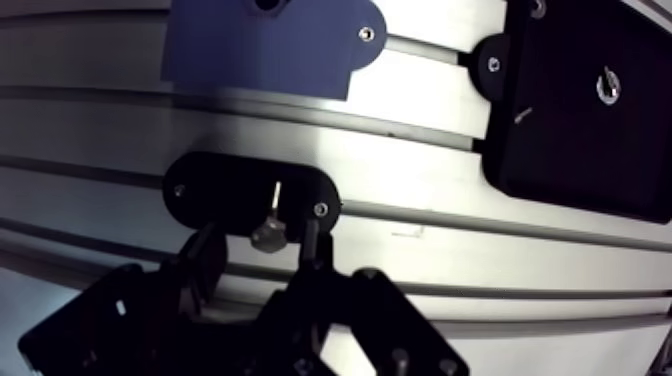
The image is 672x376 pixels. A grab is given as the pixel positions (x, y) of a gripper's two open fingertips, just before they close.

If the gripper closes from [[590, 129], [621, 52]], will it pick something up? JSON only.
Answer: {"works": true}

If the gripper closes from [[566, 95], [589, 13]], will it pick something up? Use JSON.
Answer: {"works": false, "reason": "misses"}

